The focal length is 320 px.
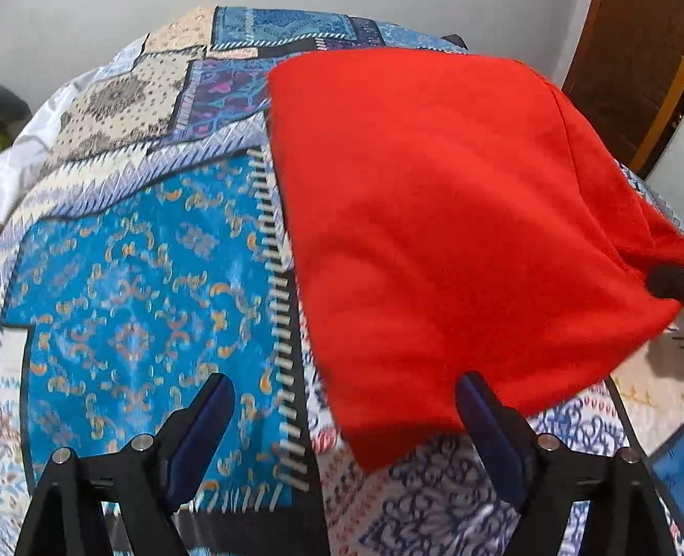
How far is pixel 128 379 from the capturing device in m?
0.182

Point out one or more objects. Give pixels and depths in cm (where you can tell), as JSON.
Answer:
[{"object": "wooden door", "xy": [639, 62]}, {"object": "red garment", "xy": [448, 228], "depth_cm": 12.5}]

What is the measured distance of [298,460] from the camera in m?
0.139

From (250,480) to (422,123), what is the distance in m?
0.202

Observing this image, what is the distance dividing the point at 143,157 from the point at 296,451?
0.941ft

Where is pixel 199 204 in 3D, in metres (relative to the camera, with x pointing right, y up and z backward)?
(-0.113, 0.059, -0.230)

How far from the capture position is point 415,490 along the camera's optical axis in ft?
0.375

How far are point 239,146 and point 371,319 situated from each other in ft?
0.667

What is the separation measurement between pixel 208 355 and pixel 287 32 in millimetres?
542

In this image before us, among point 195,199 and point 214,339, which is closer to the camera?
point 214,339

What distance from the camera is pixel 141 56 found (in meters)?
0.367

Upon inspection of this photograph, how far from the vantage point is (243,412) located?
0.538 ft

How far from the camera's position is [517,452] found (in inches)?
2.48

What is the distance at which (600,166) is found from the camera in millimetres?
148

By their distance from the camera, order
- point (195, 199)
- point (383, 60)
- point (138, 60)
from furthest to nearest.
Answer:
point (138, 60), point (195, 199), point (383, 60)

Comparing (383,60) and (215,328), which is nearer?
(383,60)

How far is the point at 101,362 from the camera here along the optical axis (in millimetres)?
179

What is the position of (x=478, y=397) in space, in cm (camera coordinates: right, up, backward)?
(4.3, -3.7, -8.9)
